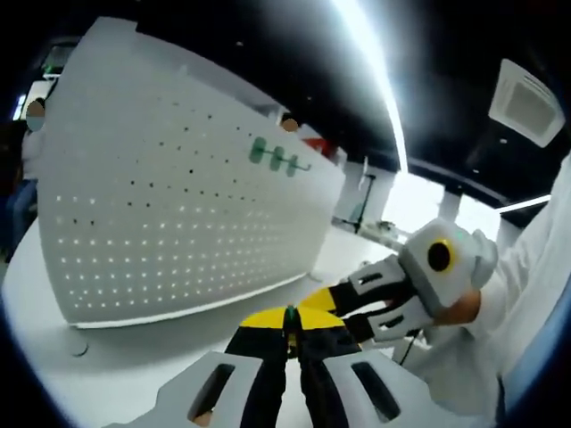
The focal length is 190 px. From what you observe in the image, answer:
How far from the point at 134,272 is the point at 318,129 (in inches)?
192.36

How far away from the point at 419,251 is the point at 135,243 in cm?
31.6

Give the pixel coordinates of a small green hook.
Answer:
(289, 318)

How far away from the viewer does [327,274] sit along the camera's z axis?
0.713m

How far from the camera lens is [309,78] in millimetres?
2514

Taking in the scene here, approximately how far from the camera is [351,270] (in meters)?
0.823

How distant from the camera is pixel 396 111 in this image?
2.219 m

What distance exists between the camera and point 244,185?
0.305 m

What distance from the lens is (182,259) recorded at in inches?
10.05

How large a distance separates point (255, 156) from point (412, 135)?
13.239 ft

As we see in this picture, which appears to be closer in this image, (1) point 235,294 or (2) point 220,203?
(2) point 220,203

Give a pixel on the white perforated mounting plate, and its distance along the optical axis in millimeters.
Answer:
(169, 205), 215 millimeters

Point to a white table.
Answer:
(134, 357)

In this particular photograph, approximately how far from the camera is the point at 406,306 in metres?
0.125

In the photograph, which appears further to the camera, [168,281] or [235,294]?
[235,294]

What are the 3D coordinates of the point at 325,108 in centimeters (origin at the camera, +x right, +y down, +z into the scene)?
(74.5, -222.8, 333.6)

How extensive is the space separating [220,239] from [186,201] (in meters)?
0.095

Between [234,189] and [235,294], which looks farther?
[235,294]

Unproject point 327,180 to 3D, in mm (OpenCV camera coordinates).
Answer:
(112, -107, 525)

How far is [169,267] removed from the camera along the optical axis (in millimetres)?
240
